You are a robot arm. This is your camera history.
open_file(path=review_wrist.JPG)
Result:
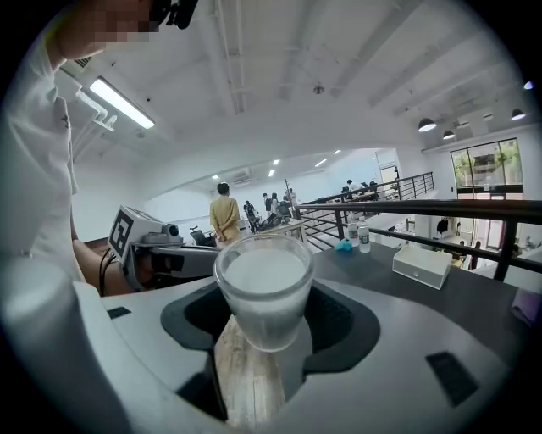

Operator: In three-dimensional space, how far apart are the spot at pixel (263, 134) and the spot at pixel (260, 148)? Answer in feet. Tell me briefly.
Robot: ~1.2 ft
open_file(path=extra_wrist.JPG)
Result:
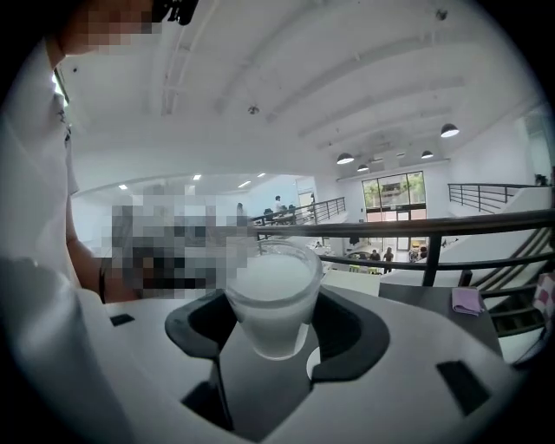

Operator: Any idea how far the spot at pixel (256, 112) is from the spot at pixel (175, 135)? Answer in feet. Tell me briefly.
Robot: Roughly 5.3 ft.
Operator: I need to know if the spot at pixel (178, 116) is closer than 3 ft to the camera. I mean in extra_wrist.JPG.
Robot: nope
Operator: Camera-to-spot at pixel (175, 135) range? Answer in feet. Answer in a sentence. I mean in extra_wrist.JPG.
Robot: Its depth is about 6.2 ft.
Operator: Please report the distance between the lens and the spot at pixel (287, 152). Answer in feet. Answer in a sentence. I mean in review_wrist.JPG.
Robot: That's 9.3 ft.
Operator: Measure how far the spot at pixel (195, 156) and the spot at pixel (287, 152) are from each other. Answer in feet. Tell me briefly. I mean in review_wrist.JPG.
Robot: Best guess: 7.0 ft.
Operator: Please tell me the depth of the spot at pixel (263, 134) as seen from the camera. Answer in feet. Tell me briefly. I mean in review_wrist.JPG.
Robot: Looks like 8.7 ft.
